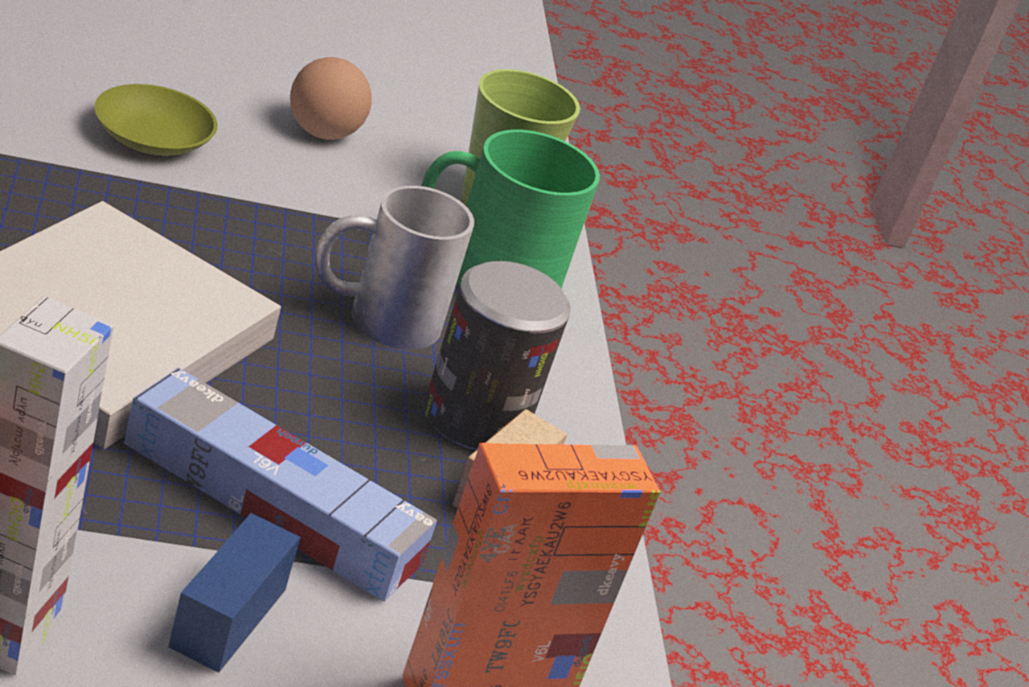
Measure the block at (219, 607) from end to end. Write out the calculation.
True size ~ 9.0 cm
Opposite edges: (182, 654), (282, 529)
Size in pixels = sqrt((282 - 182)**2 + (654 - 529)**2) = 160 px
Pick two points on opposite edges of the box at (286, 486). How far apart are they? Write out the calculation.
True size ~ 20.1 cm
Opposite edges: (135, 396), (419, 566)
Size in pixels = sqrt((419 - 135)**2 + (566 - 396)**2) = 331 px
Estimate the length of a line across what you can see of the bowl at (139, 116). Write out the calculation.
True size ~ 9.4 cm
Opposite edges: (95, 108), (216, 132)
Size in pixels = sqrt((216 - 95)**2 + (132 - 108)**2) = 123 px
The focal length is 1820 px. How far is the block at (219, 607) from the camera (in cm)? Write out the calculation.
Distance = focal length * true size / size in pixels = 1820 * 9.0 / 160 = 102.4 cm
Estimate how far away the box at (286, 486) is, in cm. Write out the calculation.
Distance = focal length * true size / size in pixels = 1820 * 20.1 / 331 = 110.5 cm
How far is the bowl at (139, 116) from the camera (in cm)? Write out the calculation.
Distance = focal length * true size / size in pixels = 1820 * 9.4 / 123 = 139.1 cm
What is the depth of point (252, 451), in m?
1.092
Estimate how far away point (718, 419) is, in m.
2.679
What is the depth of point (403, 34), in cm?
169.1
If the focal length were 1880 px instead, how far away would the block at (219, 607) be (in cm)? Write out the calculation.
Distance = focal length * true size / size in pixels = 1880 * 9.0 / 160 = 105.8 cm
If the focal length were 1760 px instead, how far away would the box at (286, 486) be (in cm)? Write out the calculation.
Distance = focal length * true size / size in pixels = 1760 * 20.1 / 331 = 106.9 cm
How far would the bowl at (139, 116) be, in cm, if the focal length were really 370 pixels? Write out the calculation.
Distance = focal length * true size / size in pixels = 370 * 9.4 / 123 = 28.3 cm
